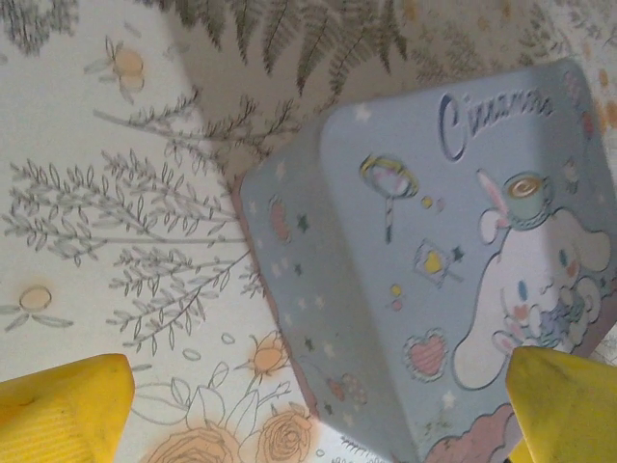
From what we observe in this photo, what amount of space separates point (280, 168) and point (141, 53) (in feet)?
0.27

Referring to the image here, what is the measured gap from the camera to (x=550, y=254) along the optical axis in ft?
0.51

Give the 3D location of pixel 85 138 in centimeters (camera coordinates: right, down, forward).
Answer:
(-8.4, -3.5, 13.8)

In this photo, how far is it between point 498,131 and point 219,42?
12.6cm

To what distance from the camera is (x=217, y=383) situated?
15.3cm

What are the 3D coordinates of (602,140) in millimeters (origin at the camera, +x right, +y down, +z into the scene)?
(148, -47, 190)

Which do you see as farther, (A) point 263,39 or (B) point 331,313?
(A) point 263,39

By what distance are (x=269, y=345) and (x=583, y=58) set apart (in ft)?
1.36

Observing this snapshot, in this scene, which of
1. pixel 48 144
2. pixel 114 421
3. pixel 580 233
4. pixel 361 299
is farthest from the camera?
pixel 580 233

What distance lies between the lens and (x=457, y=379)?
0.12 m

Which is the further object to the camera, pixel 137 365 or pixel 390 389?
pixel 137 365

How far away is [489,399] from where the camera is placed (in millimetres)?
125

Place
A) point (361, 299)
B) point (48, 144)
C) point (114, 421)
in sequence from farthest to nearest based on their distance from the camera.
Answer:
1. point (48, 144)
2. point (361, 299)
3. point (114, 421)

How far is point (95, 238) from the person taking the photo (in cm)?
13.6

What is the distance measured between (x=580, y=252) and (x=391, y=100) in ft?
0.40

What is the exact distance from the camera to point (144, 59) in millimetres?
151

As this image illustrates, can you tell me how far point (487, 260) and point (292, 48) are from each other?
0.14 metres

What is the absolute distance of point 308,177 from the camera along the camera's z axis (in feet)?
0.36

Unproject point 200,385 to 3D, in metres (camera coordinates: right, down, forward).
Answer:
(-0.045, 0.061, 0.150)

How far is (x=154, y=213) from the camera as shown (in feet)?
0.48

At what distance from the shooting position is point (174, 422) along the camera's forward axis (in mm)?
143

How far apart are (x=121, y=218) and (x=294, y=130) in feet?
0.29

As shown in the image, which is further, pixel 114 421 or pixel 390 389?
pixel 390 389
